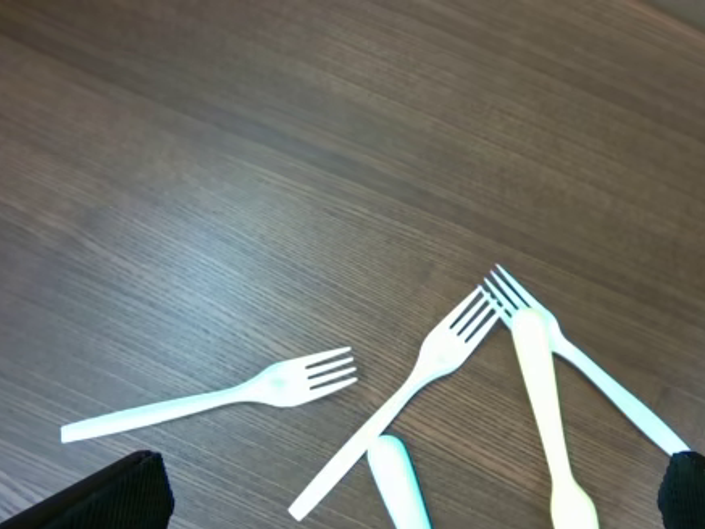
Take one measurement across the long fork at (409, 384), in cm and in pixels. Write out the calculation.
Real span ≈ 16.1 cm
Edge pixels: (297, 497), (489, 305)
Span in the image = √((489 − 297)² + (497 − 305)²) = 272 px
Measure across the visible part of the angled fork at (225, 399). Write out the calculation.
Real span ≈ 16.8 cm
Edge pixels: (61, 440), (354, 367)
Span in the image = √((354 − 61)² + (440 − 367)²) = 302 px
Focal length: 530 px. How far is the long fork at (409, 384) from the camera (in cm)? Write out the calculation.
Depth = focal length × real span / span in the image = 530 × 16.1 / 272 = 31.4 cm
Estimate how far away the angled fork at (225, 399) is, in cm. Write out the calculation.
Depth = focal length × real span / span in the image = 530 × 16.8 / 302 = 29.5 cm
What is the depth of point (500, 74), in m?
0.390
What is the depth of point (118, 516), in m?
0.080
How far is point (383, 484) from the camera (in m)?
0.296
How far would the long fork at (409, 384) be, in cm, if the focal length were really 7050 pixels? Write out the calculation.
Depth = focal length × real span / span in the image = 7050 × 16.1 / 272 = 417.3 cm
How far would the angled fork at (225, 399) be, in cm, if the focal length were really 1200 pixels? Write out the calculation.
Depth = focal length × real span / span in the image = 1200 × 16.8 / 302 = 66.8 cm
